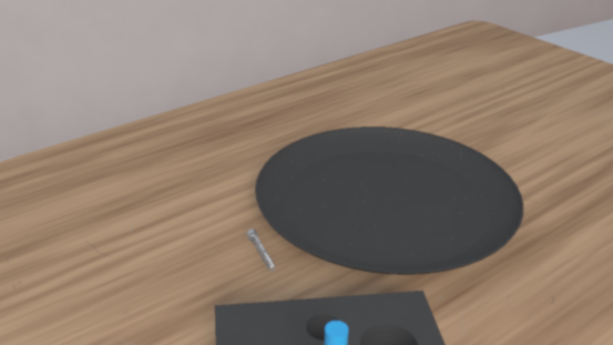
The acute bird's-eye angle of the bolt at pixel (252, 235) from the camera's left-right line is 67°.
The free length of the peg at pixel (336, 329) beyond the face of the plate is 1.7 inches.
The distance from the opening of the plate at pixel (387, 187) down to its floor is 0.4 inches.
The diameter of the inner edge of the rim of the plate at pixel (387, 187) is 6.0 inches.
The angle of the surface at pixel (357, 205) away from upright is 90°.
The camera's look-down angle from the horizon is 31°.
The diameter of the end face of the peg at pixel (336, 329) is 0.3 inches.
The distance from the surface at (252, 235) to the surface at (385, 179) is 4.0 inches.
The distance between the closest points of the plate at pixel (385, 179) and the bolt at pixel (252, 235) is 0.3 inches.
